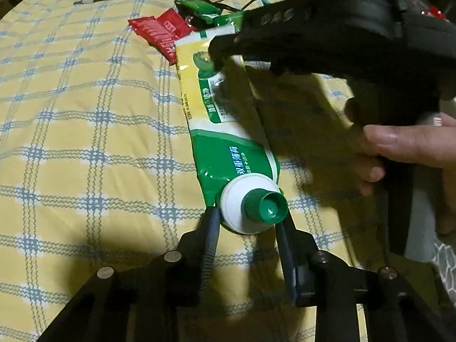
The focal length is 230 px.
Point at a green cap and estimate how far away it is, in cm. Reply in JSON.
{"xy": [265, 206], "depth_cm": 10.4}
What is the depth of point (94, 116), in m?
0.127
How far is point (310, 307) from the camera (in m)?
0.115
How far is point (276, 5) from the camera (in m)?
0.090
